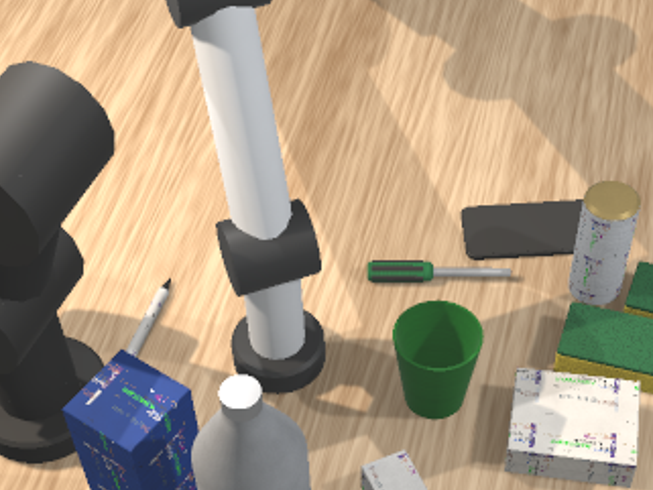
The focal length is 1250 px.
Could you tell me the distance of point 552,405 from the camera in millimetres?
1184

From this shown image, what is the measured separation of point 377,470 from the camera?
1.14 meters

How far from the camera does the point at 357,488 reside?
1173mm

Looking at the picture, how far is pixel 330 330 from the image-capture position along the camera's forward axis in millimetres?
1305

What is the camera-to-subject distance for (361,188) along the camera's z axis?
1.44 meters

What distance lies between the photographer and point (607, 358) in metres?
1.23
